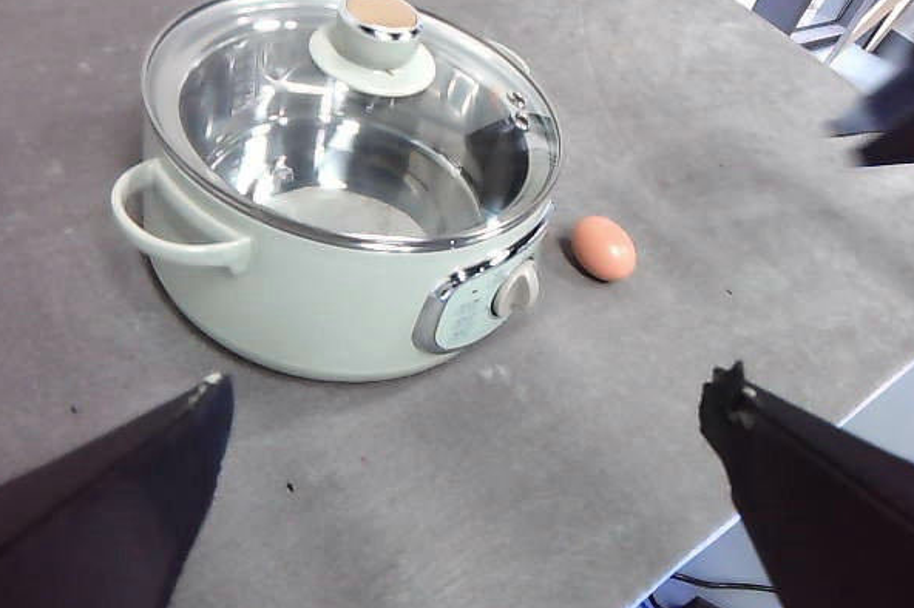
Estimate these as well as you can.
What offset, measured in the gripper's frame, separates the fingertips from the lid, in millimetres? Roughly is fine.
left 63, up 24, forward 264
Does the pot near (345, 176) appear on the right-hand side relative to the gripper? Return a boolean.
False
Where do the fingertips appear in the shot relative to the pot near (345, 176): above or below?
Below
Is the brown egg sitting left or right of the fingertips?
right
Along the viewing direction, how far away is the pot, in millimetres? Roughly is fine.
537
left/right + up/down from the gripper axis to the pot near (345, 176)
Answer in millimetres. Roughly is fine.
left 97, down 61
